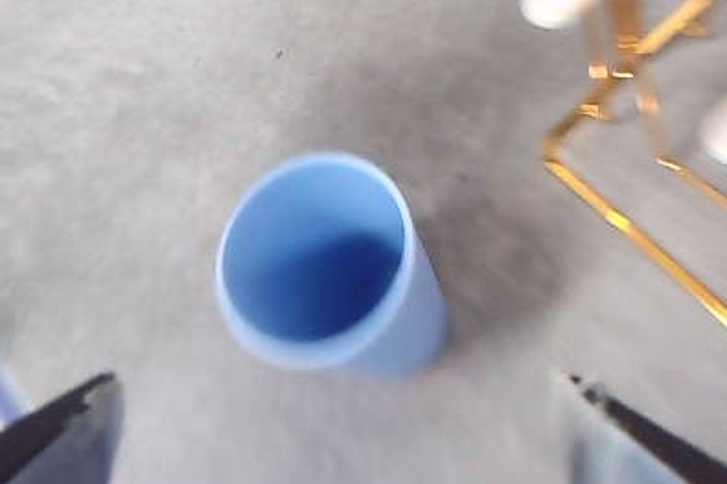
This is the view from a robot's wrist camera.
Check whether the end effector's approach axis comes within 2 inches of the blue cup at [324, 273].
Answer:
nope
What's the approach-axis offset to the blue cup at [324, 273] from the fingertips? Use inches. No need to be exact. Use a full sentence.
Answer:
In the pointing direction, the distance still to close between the jaws and the blue cup at [324, 273] is 10 inches.
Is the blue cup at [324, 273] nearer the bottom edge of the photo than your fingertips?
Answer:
Nope.
